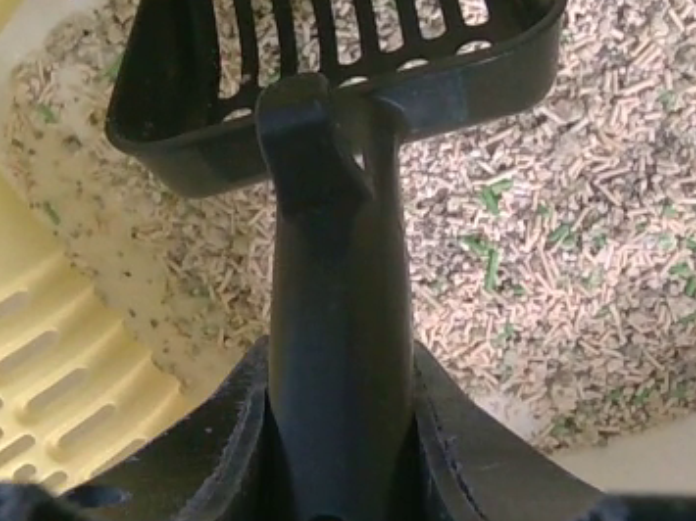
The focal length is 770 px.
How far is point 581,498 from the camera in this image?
0.075 metres

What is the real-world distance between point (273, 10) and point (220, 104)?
0.031 m

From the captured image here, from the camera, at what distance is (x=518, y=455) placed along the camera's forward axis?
0.294 ft

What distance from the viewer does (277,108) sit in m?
0.118

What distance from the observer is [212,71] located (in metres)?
0.203

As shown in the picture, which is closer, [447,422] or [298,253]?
[447,422]

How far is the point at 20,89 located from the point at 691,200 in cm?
21.3

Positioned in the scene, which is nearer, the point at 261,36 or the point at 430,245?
the point at 261,36

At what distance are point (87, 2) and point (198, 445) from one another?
0.195 m

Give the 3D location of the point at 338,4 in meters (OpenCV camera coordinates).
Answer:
(-0.003, -0.067, 0.202)

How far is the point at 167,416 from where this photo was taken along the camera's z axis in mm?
200

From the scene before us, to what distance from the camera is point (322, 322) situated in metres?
0.113

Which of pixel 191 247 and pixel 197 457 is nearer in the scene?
pixel 197 457

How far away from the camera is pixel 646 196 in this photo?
0.225 metres

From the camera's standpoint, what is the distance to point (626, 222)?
0.753 feet

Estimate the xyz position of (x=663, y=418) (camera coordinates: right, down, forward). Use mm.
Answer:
(109, 55, 263)

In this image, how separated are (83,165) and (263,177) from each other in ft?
0.398

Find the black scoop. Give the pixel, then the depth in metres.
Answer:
(338, 14), 0.201 metres
